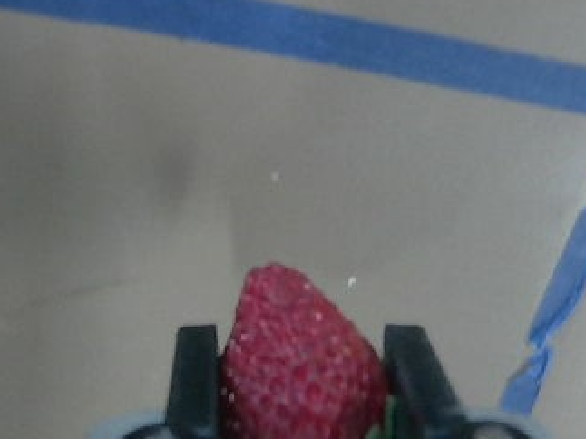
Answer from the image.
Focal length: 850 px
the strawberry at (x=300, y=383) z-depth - 14.1 centimetres
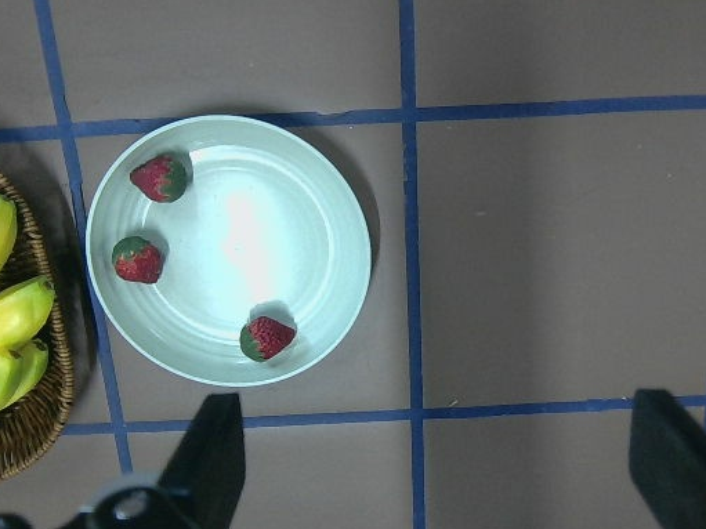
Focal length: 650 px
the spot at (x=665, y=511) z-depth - 12.4 centimetres
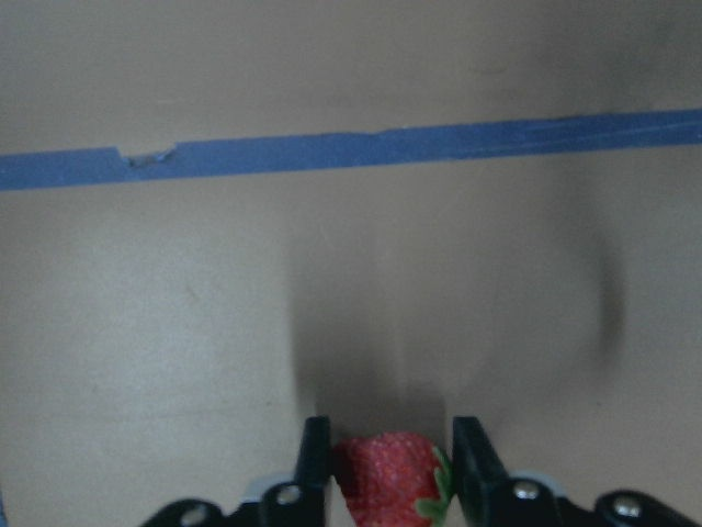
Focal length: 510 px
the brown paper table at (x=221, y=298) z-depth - 15.1 centimetres
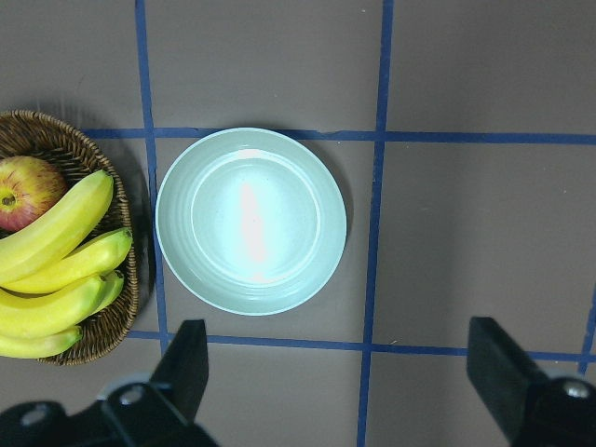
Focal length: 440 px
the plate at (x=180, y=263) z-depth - 46.5 centimetres
